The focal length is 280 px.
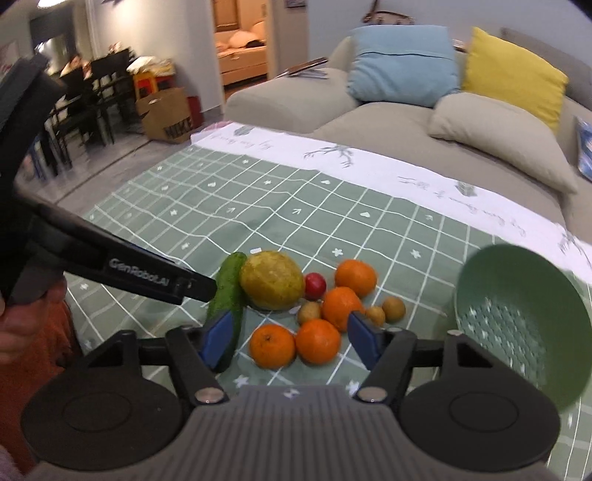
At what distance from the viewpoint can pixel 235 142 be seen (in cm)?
64.8

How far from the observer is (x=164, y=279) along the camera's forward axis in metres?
0.124

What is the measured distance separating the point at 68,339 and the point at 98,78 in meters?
2.664

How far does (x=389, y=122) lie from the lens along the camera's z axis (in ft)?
2.309

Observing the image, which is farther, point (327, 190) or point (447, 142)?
point (447, 142)

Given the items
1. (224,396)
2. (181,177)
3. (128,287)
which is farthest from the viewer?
(181,177)

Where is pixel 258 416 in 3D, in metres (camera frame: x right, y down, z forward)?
(-0.007, 0.034, 0.049)

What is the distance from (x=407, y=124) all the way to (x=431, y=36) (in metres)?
0.547

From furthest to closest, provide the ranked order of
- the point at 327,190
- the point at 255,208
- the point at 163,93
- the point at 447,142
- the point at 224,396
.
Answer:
the point at 163,93 → the point at 447,142 → the point at 327,190 → the point at 255,208 → the point at 224,396

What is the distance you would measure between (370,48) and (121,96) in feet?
7.871

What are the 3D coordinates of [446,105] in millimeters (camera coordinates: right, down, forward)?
(440, -413, 625)

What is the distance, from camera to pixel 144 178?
0.555 m

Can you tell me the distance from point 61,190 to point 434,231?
2.376 m

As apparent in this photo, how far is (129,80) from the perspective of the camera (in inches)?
76.36

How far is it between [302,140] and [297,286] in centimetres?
46.6

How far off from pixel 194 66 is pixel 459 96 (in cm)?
196.2

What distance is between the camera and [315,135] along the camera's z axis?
0.672 m

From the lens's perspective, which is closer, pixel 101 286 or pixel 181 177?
pixel 101 286

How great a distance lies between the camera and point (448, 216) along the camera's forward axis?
1.329ft

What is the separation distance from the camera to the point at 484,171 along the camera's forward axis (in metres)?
0.509

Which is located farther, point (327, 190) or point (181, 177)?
point (181, 177)

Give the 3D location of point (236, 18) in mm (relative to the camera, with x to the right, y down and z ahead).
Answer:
(-1014, -4214, 3659)

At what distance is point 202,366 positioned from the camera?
0.225ft
